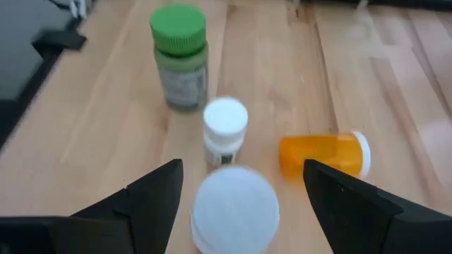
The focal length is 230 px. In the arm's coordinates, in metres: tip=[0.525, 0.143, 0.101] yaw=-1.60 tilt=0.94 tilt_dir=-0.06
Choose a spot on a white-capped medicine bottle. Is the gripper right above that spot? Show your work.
White-capped medicine bottle: pixel (233, 207)
Where the gripper would land: (244, 175)
Error right in the image ~ -0.006 m
Error up in the image ~ -0.016 m
Image right, in the arm's axes = (cos(yaw), sin(yaw)) = (cos(-1.60), sin(-1.60)) = (-0.029, -1.000)
Image up, in the arm's axes = (-sin(yaw), cos(yaw)) = (1.000, -0.029)
Move = error right * image right + error up * image up = -0.006 * (-0.029, -1.000) + (-0.016) * (1.000, -0.029) = (-0.016, 0.006) m
Goal = tip + move = (0.525, 0.143) + (-0.016, 0.006) = (0.509, 0.149) m
Length of the move = sqrt((-0.016)**2 + 0.006**2) = 0.017 m
Lined up (within 0.02 m)? 0.017 < 0.02, so yes
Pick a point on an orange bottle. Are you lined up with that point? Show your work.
Orange bottle: pixel (321, 153)
Where the gripper would land: (244, 175)
Error right in the image ~ 0.077 m
Error up in the image ~ 0.045 m
Image right, in the arm's axes = (cos(yaw), sin(yaw)) = (cos(-1.60), sin(-1.60)) = (-0.029, -1.000)
Image up, in the arm's axes = (-sin(yaw), cos(yaw)) = (1.000, -0.029)
Move = error right * image right + error up * image up = 0.077 * (-0.029, -1.000) + 0.045 * (1.000, -0.029) = (0.043, -0.078) m
Goal = tip + move = (0.525, 0.143) + (0.043, -0.078) = (0.568, 0.065) m
Length of the move = sqrt(0.043**2 + (-0.078)**2) = 0.089 m
Lined up (within 0.02 m)? 0.089 >= 0.02, so no
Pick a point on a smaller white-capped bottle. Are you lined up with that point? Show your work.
Smaller white-capped bottle: pixel (225, 130)
Where the gripper would land: (244, 175)
Error right in the image ~ -0.008 m
Error up in the image ~ 0.045 m
Image right, in the arm's axes = (cos(yaw), sin(yaw)) = (cos(-1.60), sin(-1.60)) = (-0.029, -1.000)
Image up, in the arm's axes = (-sin(yaw), cos(yaw)) = (1.000, -0.029)
Move = error right * image right + error up * image up = -0.008 * (-0.029, -1.000) + 0.045 * (1.000, -0.029) = (0.045, 0.007) m
Goal = tip + move = (0.525, 0.143) + (0.045, 0.007) = (0.570, 0.150) m
Length of the move = sqrt(0.045**2 + 0.007**2) = 0.046 m
Lined up (within 0.02 m)? 0.046 >= 0.02, so no
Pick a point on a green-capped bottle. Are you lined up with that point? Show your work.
Green-capped bottle: pixel (179, 57)
Where the gripper would land: (244, 175)
Error right in the image ~ -0.047 m
Error up in the image ~ 0.106 m
Image right, in the arm's axes = (cos(yaw), sin(yaw)) = (cos(-1.60), sin(-1.60)) = (-0.029, -1.000)
Image up, in the arm's axes = (-sin(yaw), cos(yaw)) = (1.000, -0.029)
Move = error right * image right + error up * image up = -0.047 * (-0.029, -1.000) + 0.106 * (1.000, -0.029) = (0.107, 0.044) m
Goal = tip + move = (0.525, 0.143) + (0.107, 0.044) = (0.632, 0.187) m
Length of the move = sqrt(0.107**2 + 0.044**2) = 0.116 m
Lined up (within 0.02 m)? 0.116 >= 0.02, so no
